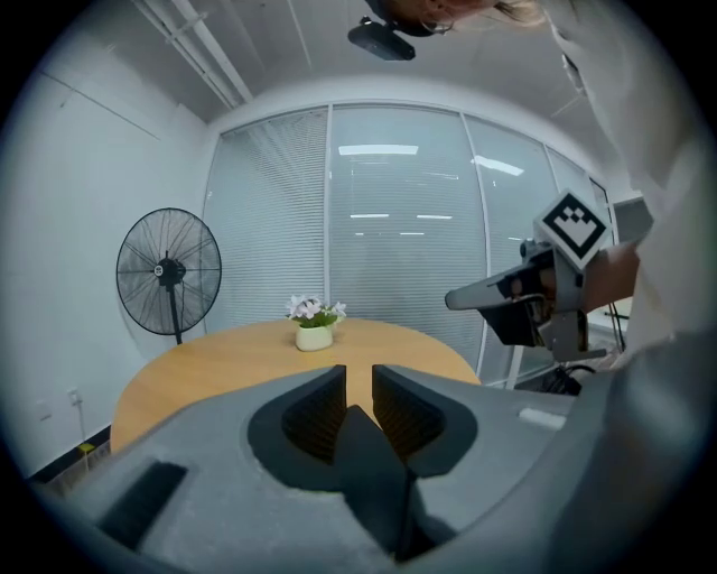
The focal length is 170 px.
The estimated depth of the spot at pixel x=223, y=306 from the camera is 1.091 m.
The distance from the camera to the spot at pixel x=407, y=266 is 1.051 m.
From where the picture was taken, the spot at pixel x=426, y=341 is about 0.600 m away.
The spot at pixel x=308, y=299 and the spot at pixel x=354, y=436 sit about 0.444 m from each other.
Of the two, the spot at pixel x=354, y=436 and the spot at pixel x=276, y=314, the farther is the spot at pixel x=276, y=314.
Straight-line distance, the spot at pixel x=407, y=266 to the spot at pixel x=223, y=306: 1.379 m.
